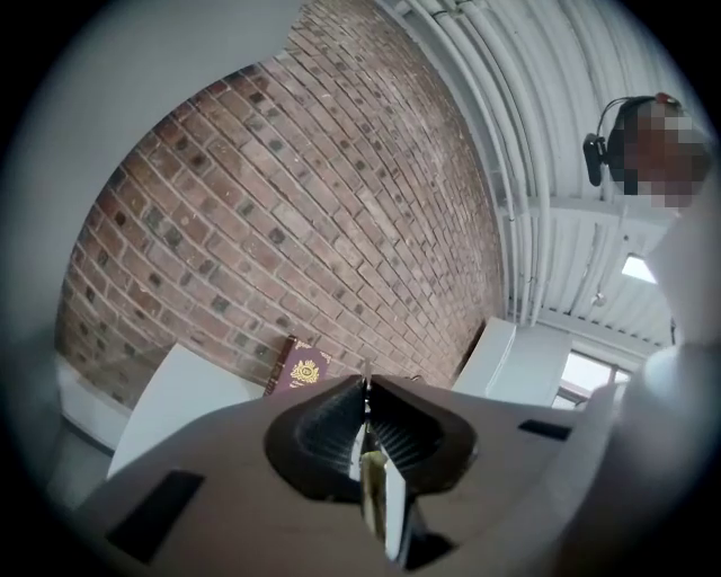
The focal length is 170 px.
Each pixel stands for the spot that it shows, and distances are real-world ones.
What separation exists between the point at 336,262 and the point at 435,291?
58.6cm

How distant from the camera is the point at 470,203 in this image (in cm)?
90.3

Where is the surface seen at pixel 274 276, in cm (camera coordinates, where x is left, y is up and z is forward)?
(24.2, 3.4, 43.2)

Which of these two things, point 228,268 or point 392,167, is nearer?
point 228,268

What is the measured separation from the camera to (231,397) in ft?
1.080

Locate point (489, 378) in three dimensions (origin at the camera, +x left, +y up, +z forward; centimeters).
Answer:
(-104.7, -73.8, 111.8)

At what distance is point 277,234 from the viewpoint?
413 mm

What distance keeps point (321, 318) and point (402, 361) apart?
54.1 centimetres

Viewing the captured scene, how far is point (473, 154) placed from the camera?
33.60 inches

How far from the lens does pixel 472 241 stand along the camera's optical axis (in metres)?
1.001

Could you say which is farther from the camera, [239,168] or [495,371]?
[495,371]

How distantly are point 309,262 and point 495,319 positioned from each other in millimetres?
1703

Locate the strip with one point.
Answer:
[379, 496]

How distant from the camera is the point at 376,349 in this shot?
0.715 meters

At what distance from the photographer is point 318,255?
48.8 cm

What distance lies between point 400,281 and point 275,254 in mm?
482

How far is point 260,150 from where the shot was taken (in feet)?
1.080
